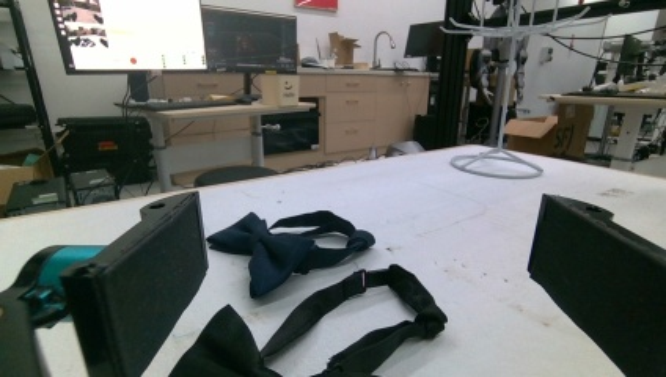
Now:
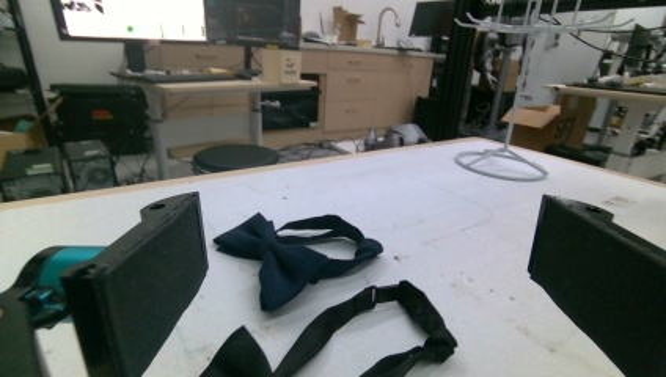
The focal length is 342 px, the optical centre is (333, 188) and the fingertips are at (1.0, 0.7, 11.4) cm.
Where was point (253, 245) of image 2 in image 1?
[244, 240]
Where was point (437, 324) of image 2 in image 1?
[427, 302]
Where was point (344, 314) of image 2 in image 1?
[334, 298]
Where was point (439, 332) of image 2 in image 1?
[428, 308]
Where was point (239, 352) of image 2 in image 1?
[225, 330]
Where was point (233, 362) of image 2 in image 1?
[218, 339]
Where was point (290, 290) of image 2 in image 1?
[279, 275]
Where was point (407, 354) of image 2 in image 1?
[395, 327]
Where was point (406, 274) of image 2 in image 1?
[398, 262]
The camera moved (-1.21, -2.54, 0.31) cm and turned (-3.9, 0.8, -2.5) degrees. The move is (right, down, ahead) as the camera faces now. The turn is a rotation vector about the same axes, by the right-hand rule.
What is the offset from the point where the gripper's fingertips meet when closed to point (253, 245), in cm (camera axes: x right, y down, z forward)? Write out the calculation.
Same point in image 1: (244, 240)
Lens distortion: small
Without the rotation = (244, 240) rotated by (3.9, -0.8, 2.5) degrees = (238, 213)
Parallax in y = 213 - 245 = -32 px
Pixels from centre = 213 - 188 = 25 px
Depth = (focal length * move down - pixels from centre * move ahead) / parallax = (342 * (-2.54) - 25 * 0.31) / (-32) = (-868.68 - 7.75) / (-32) = -876.43 / (-32) = 27.4 cm
Right of the camera = (x - centre x) * depth / focal length = (253 - 333) * 27.4 / 342 = -6.4 cm
Down from the camera = (y - centre y) * depth / focal length = (245 - 188) * 27.4 / 342 = 4.6 cm
Offset = (right, down, depth) - fingertips = (-6.4, 4.6, 27.4) - (1.0, 0.7, 11.4) = (-7.4, 3.9, 16.0) cm
Would closing now pinch that exact spot? no
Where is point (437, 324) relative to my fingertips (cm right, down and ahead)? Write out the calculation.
Same point in image 1: (427, 302)
Lens distortion: small
Without the rotation = (427, 302) rotated by (3.9, -0.8, 2.5) degrees = (416, 280)
Parallax in y = 280 - 324 = -44 px
Pixels from centre = 280 - 188 = 92 px
Depth = (focal length * move down - pixels from centre * move ahead) / parallax = (342 * (-2.54) - 92 * 0.31) / (-44) = (-868.68 - 28.52) / (-44) = -897.2 / (-44) = 20.4 cm
Right of the camera = (x - centre x) * depth / focal length = (437 - 333) * 20.4 / 342 = 6.2 cm
Down from the camera = (y - centre y) * depth / focal length = (324 - 188) * 20.4 / 342 = 8.1 cm
Offset = (right, down, depth) - fingertips = (6.2, 8.1, 20.4) - (1.0, 0.7, 11.4) = (5.2, 7.4, 9.0) cm
Would closing now pinch that exact spot? no
